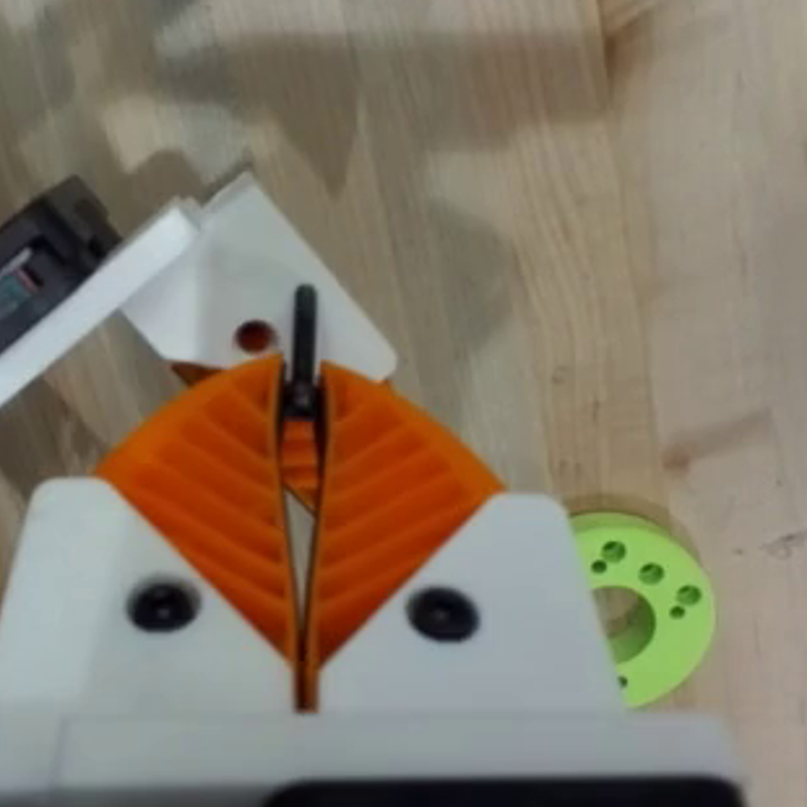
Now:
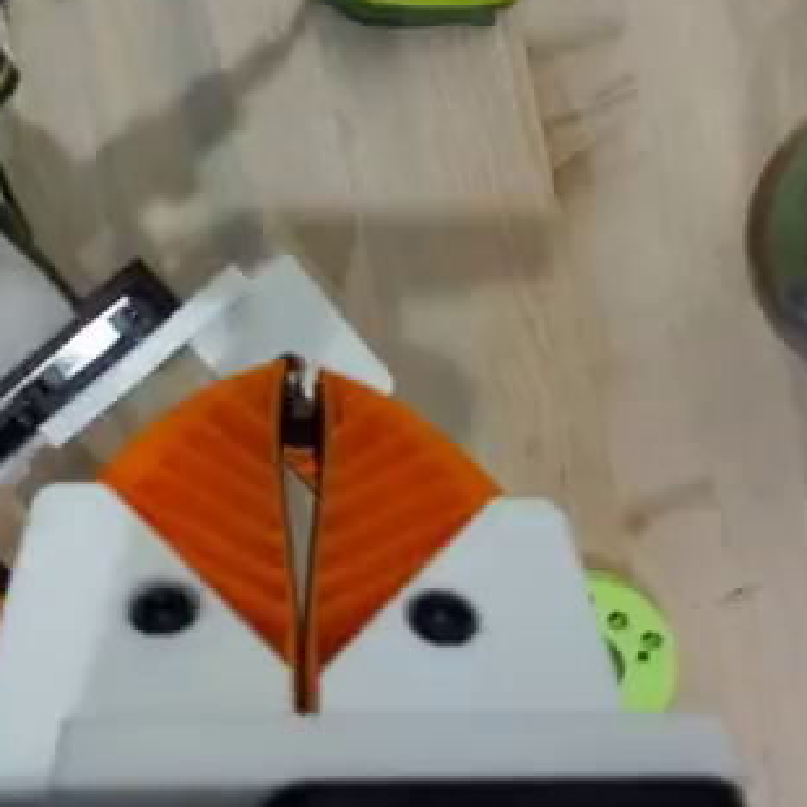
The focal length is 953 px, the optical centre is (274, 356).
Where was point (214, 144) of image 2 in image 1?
[181, 7]
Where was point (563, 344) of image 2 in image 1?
[605, 256]
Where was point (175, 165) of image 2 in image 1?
[133, 34]
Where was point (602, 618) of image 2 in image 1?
[632, 574]
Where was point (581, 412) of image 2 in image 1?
[622, 336]
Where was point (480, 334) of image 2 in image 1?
[505, 243]
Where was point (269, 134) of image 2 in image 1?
out of view
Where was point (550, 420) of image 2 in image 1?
[585, 345]
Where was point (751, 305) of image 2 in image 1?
out of view
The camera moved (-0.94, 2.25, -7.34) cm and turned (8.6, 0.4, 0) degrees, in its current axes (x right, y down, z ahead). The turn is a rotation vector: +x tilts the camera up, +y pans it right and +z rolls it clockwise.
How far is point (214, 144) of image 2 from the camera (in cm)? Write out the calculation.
Same point in image 1: (181, 7)
Lens distortion: small
With the camera's turn undone = (181, 7) rotated by (-8.6, -0.4, 0) degrees = (178, 162)
Shift in x = 178 - 214 = -36 px
Pixels from centre = 178 - 274 = -96 px
Depth = (focal length * move right - pixels from centre * move ahead) / shift = (953 * (-0.94) - (-96) * (-7.34)) / (-36) = (-895.82 - 704.64) / (-36) = -1600.46 / (-36) = 44.5 cm
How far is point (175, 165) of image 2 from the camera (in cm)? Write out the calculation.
Same point in image 1: (133, 34)
Lens distortion: small
With the camera's turn undone = (133, 34) rotated by (-8.6, -0.4, 0) degrees = (132, 187)
Shift in x = 132 - 175 = -43 px
Pixels from centre = 132 - 274 = -142 px
Depth = (focal length * move right - pixels from centre * move ahead) / shift = (953 * (-0.94) - (-142) * (-7.34)) / (-43) = (-895.82 - 1042.28) / (-43) = -1938.1 / (-43) = 45.1 cm
